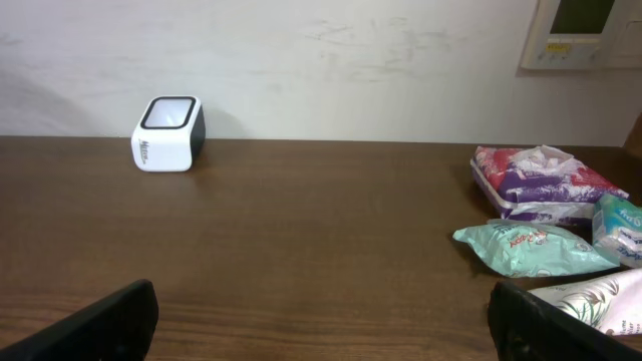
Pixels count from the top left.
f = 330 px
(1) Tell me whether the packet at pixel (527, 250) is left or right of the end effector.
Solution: right
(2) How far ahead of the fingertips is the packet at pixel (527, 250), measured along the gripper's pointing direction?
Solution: roughly 7.3 inches
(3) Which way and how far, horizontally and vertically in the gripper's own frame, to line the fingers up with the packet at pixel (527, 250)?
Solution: 7.9 inches right, 4.7 inches down
